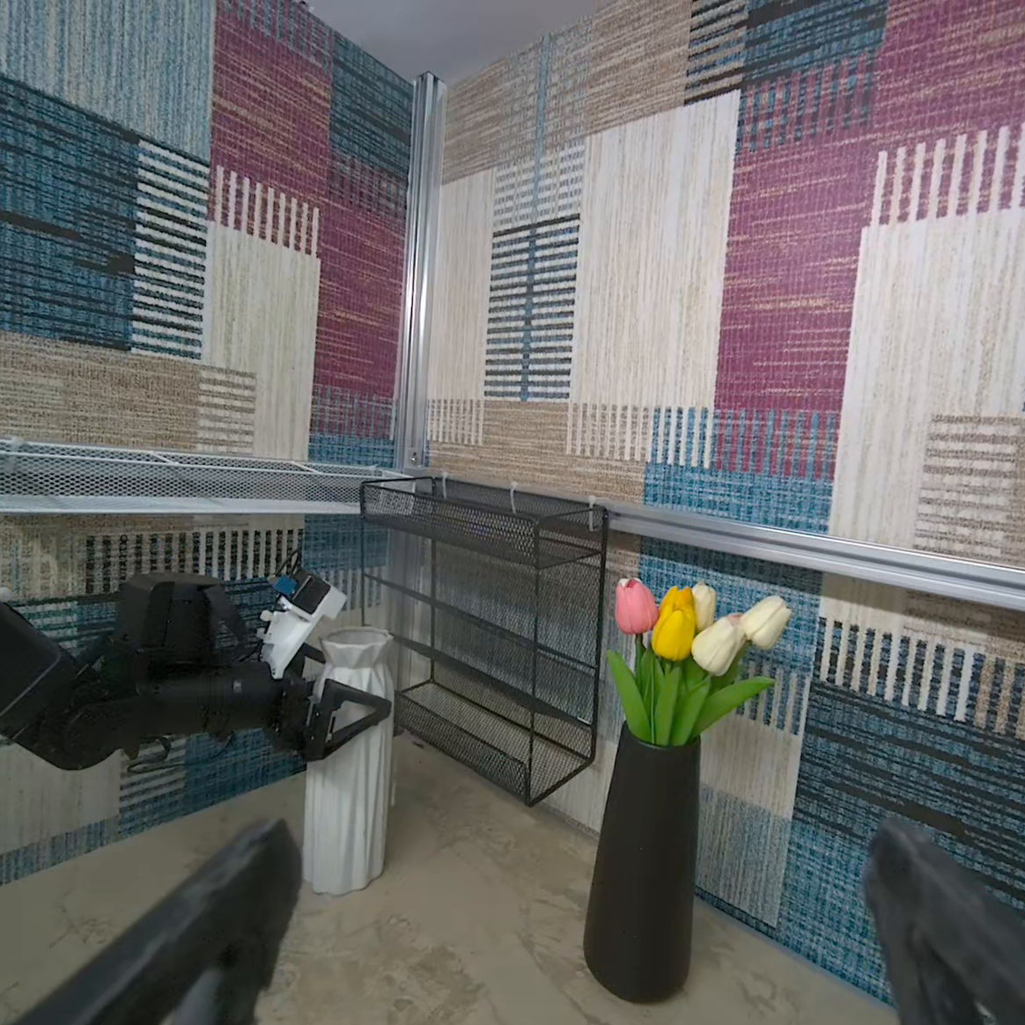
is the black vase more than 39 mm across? Yes
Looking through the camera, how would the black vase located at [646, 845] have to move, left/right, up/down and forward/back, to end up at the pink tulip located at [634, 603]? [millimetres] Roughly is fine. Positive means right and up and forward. -10, +191, +8
